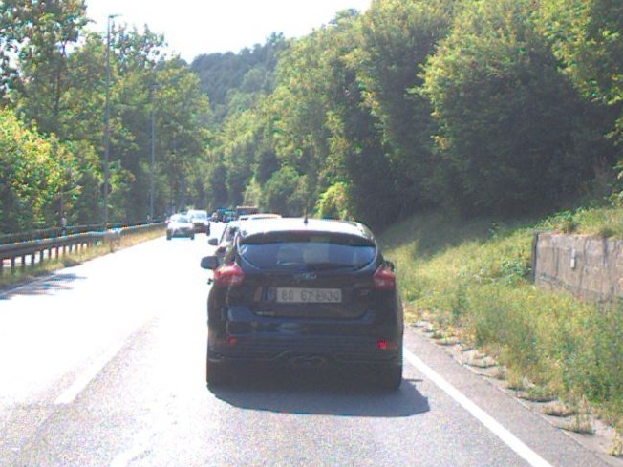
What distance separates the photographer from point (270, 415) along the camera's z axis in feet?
37.9

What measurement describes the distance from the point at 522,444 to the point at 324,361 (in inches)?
128

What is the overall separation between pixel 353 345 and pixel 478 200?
103 ft

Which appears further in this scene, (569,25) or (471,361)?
(569,25)

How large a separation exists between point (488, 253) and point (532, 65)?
21.4 ft

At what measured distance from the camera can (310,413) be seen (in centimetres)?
1166

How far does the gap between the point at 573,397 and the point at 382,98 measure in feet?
117

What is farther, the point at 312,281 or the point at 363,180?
the point at 363,180

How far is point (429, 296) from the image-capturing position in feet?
85.6

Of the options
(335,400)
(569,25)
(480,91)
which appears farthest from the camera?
(480,91)

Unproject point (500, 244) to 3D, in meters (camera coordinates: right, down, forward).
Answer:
(3.92, 0.20, 32.16)

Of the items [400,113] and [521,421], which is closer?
[521,421]

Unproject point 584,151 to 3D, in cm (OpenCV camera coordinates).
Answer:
(617, -176, 3498)

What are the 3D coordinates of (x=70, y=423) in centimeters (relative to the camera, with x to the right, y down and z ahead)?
(-173, 130, 1104)

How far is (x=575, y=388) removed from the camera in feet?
43.6

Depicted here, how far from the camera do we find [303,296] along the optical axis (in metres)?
13.1

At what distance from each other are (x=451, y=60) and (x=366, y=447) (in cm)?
3043

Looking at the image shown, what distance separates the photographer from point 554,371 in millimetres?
14299

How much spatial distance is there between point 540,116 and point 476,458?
90.2ft

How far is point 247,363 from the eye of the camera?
1374 centimetres

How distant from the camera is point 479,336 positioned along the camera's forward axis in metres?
18.9

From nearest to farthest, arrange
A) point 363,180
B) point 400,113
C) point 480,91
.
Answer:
point 480,91 → point 400,113 → point 363,180

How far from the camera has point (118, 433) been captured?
10.5 meters
